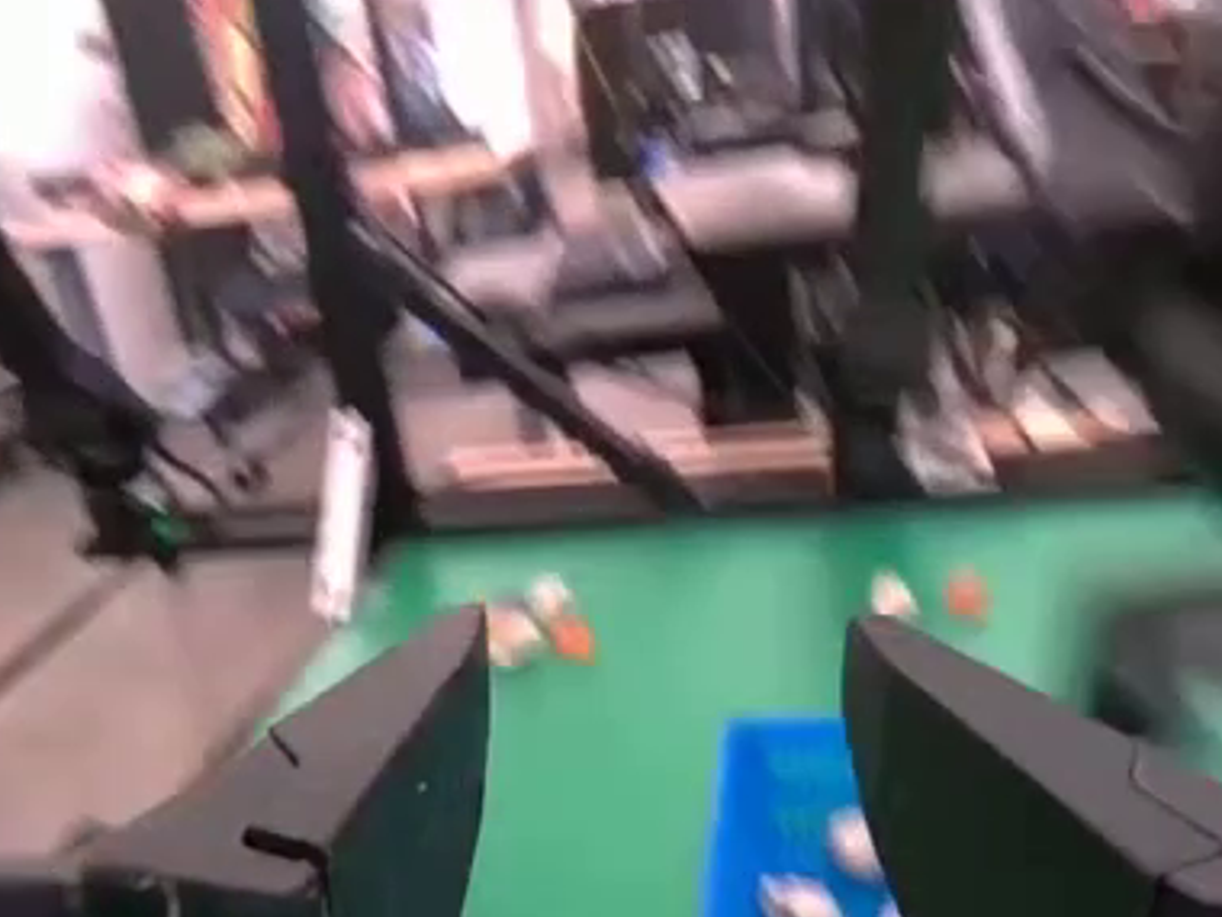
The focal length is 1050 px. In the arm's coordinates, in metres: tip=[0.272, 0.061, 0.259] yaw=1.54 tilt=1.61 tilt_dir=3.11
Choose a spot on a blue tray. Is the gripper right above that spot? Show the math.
Blue tray: at (818, 892)
Going straight down, the gripper lands: below the picture
Gap right in the picture ≈ 0.047 m
Gap up in the picture ≈ 0.227 m
Picture right, in the arm's axes = (cos(yaw), sin(yaw)) = (cos(1.54), sin(1.54)) = (0.031, 1.000)
Picture up, in the arm's axes = (-sin(yaw), cos(yaw)) = (-1.000, 0.031)
Move = gap right · picture right + gap up · picture up = 0.047 · (0.031, 1.000) + 0.227 · (-1.000, 0.031) = (-0.226, 0.054) m
Goal = tip + move = (0.272, 0.061) + (-0.226, 0.054) = (0.046, 0.115) m
Distance to move = √((-0.226)² + 0.054²) = 0.232 m
Lined up (within 0.02 m)? 0.232 ≥ 0.02, so no
